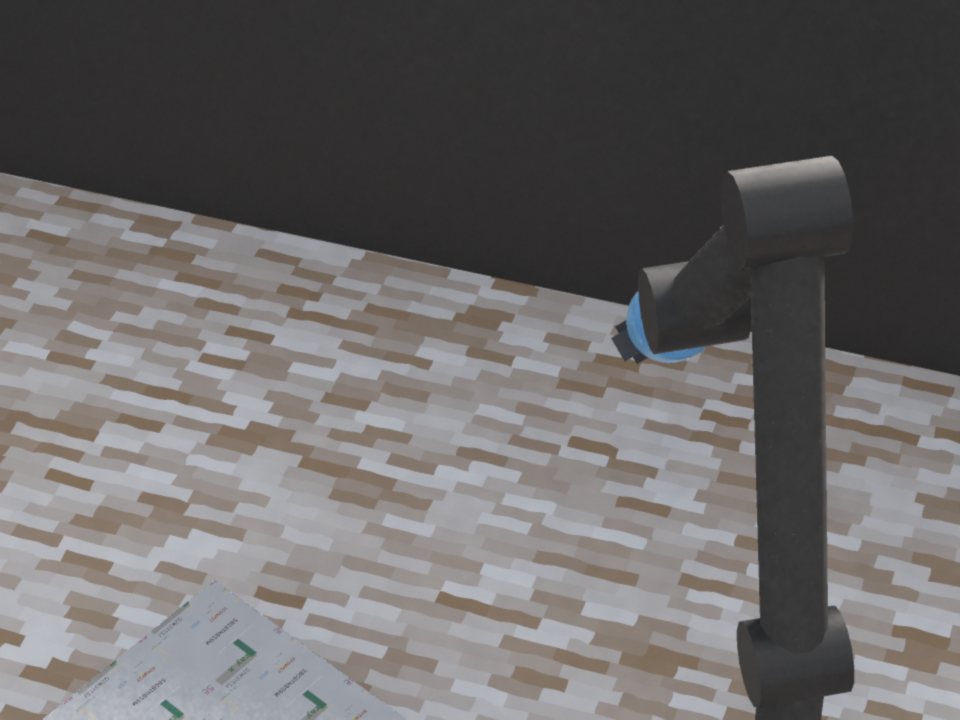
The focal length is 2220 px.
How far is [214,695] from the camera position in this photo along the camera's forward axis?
155.5 centimetres

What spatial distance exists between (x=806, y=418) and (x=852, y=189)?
0.454 meters

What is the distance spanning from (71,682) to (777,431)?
1.973 ft

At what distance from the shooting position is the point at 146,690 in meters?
1.560

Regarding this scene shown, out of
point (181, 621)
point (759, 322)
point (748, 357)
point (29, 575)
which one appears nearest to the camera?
point (759, 322)

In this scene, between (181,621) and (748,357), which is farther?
(748,357)

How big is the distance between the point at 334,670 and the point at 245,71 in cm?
56.1

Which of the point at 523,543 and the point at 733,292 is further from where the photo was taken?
the point at 523,543

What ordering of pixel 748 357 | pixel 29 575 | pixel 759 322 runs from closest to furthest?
pixel 759 322, pixel 29 575, pixel 748 357

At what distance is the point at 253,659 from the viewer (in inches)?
62.08

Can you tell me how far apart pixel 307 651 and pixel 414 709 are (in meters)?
0.093

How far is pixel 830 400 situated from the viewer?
1818 millimetres

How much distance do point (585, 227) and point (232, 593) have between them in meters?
0.458

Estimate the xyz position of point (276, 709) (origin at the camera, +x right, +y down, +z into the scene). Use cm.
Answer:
(-14.2, 24.3, 154.5)

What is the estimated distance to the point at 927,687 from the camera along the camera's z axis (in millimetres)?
1609

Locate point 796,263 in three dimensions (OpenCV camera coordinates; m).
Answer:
(0.182, -0.056, 1.277)

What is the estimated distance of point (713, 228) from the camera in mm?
1814

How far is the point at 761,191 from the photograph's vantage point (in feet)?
4.128

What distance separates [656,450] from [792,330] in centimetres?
49.7

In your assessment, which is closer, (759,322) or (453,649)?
(759,322)

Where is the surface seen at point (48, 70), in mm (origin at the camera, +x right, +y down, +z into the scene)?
(-379, -254, 1949)

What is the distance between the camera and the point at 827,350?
6.101ft

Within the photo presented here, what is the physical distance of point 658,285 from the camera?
56.49 inches
